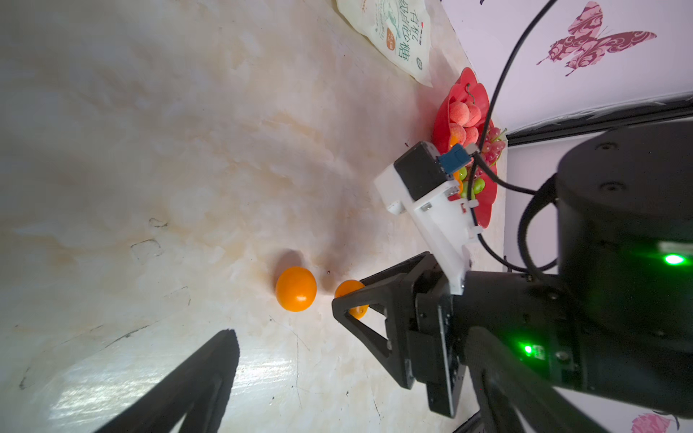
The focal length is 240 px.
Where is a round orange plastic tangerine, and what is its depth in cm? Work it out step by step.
Position in the image: (297, 286)
Edges: (275, 289), (316, 289)
Size in the image = 316 - 275 = 41 px
Physical size ≈ 3.1 cm
Distance = focal length * physical size / size in the image = 240 * 3.1 / 41 = 18.1 cm
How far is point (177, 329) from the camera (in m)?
0.151
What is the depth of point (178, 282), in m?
0.152
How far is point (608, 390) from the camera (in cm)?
11.5
